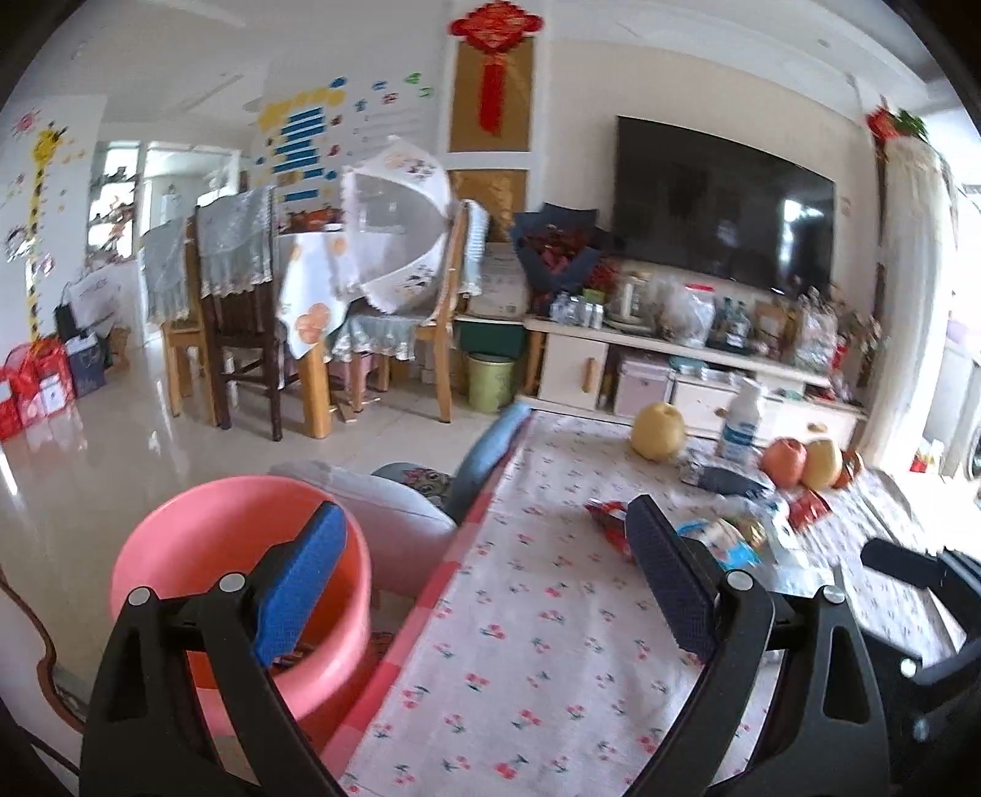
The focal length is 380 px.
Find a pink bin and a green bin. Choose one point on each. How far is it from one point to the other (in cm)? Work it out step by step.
Pink bin: at (219, 526), depth ≈ 26.1 cm
Green bin: at (492, 391), depth ≈ 165.4 cm
Gap in the image plane ≈ 30.9 cm
Depth gap = 165.4 − 26.1 = 139.3 cm
Total distance = √(gap in the image plane² + depth gap²) = √(30.9² + 139.3²) = 142.7 cm
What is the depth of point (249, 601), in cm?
6.3
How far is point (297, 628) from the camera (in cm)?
7.0
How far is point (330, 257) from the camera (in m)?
1.140
